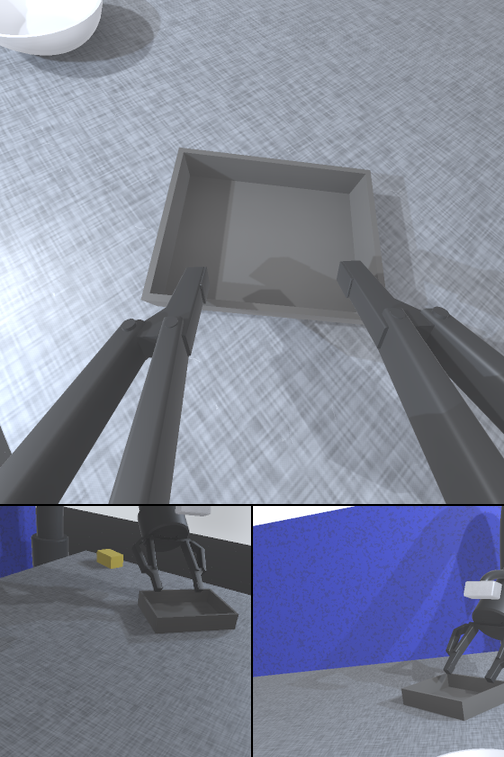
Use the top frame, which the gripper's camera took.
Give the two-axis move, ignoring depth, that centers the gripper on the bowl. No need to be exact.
Left: 202 millimetres and up: 145 millimetres.

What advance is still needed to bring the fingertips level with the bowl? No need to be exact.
208 millimetres.

